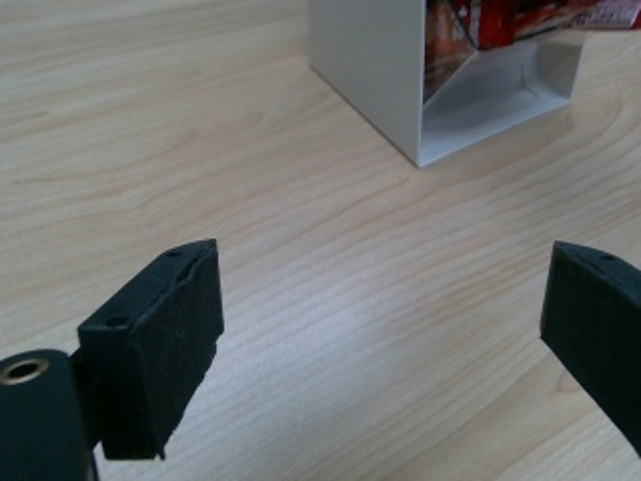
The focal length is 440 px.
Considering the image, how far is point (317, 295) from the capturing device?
197 millimetres

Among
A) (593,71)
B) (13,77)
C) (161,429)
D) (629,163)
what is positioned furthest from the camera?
(593,71)

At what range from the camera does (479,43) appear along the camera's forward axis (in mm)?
185

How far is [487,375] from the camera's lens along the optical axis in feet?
0.572

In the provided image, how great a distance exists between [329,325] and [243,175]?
0.103 meters

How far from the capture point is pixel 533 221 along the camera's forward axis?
0.742ft

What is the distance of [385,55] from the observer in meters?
0.232

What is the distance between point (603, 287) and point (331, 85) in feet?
0.833

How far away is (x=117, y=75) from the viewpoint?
302mm

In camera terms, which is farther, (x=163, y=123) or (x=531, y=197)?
(x=163, y=123)

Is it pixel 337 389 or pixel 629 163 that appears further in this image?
pixel 629 163

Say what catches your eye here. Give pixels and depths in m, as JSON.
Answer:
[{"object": "box", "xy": [367, 69], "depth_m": 0.252}]

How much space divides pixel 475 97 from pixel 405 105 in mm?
87

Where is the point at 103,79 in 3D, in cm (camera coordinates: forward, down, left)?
(29.8, -10.8, 14.6)

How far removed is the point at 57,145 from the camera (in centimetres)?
25.6

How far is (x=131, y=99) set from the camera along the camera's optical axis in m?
0.285

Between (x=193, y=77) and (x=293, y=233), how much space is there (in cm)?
15.6

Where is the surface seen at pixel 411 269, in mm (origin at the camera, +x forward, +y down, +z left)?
(206, 14, -44)
